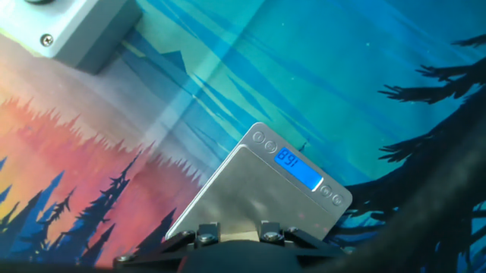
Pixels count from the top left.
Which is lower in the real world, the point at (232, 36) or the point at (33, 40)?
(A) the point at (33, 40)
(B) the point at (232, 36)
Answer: B
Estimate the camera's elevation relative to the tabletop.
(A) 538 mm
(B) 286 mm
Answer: B
